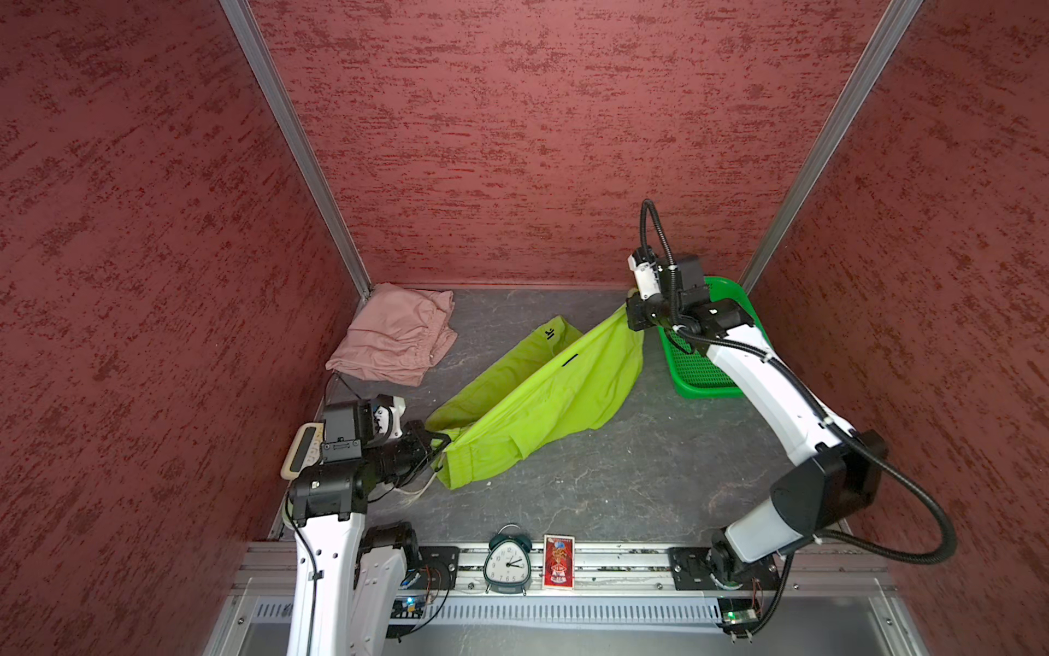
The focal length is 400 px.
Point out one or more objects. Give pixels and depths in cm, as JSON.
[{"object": "pink shorts", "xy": [400, 332], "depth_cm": 108.6}]
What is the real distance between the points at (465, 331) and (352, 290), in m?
0.395
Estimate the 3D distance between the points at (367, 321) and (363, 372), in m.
0.169
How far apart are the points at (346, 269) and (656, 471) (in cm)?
101.0
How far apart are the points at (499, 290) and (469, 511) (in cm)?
63.8
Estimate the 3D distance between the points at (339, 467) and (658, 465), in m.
0.670
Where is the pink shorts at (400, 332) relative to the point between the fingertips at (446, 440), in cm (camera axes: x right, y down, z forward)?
-21.1, -19.1, 36.4
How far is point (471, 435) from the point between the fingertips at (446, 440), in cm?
5.3
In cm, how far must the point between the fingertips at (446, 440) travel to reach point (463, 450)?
8.0
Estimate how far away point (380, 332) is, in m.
1.092
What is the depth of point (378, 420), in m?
0.650
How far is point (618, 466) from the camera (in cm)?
88.5
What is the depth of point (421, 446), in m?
0.613
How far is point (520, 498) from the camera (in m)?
0.842
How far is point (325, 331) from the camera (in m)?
1.058
